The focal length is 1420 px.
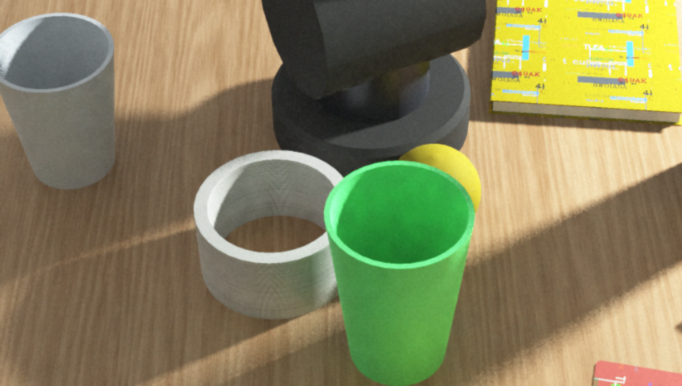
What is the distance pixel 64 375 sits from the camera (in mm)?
794

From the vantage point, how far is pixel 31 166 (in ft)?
2.97

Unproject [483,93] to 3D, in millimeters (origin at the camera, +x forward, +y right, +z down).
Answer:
(957, 96, -67)

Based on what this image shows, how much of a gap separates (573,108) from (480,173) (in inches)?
3.28

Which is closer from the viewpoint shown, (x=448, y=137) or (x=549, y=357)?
(x=549, y=357)

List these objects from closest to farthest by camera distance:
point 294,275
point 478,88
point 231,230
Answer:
1. point 294,275
2. point 231,230
3. point 478,88

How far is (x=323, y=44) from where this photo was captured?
2.648 feet

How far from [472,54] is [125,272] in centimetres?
29.7

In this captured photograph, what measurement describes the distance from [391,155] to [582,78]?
6.34 inches

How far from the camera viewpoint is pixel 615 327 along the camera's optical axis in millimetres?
811

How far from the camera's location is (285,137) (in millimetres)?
898

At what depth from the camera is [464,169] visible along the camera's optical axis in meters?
0.83

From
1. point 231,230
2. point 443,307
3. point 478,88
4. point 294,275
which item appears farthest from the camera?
point 478,88

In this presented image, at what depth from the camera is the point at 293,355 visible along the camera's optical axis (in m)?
0.80

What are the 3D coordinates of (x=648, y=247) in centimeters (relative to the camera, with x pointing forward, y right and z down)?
(85.4, 18.5, 3.3)

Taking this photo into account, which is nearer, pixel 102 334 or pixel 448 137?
pixel 102 334

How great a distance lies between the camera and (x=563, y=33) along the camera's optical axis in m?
0.98

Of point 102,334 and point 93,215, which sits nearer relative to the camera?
point 102,334

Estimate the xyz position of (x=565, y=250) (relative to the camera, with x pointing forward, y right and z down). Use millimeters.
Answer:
(854, 135, 35)

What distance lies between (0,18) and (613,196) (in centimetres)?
45.7

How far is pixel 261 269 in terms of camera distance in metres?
0.79

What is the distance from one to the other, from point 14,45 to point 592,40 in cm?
38.7

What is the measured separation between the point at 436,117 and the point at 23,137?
0.26 meters
